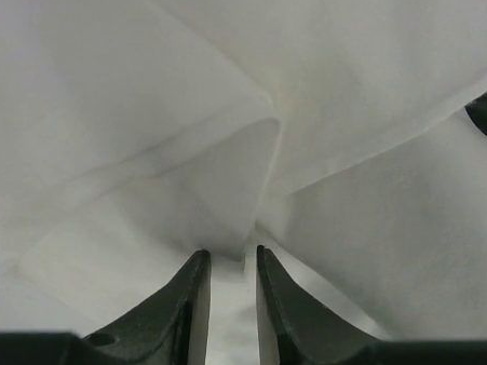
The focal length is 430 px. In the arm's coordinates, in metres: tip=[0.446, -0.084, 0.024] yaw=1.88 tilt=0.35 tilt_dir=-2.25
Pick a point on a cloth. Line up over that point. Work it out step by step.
Cloth: pixel (104, 108)
Where the gripper would land: (235, 245)
Gap right in the picture: about -0.042 m
Gap up in the picture: about 0.050 m
Picture right, in the arm's axes = (cos(yaw), sin(yaw)) = (cos(1.88), sin(1.88)) = (-0.304, 0.953)
Picture up, in the arm's axes = (-sin(yaw), cos(yaw)) = (-0.953, -0.304)
Move = gap right * picture right + gap up * picture up = -0.042 * (-0.304, 0.953) + 0.050 * (-0.953, -0.304) = (-0.035, -0.055) m
Target = tip + move = (0.446, -0.084) + (-0.035, -0.055) = (0.411, -0.139) m
Length of the move = sqrt((-0.035)^2 + (-0.055)^2) = 0.065 m
Lined up to begin with (within 0.02 m)? 0.065 >= 0.02, so no
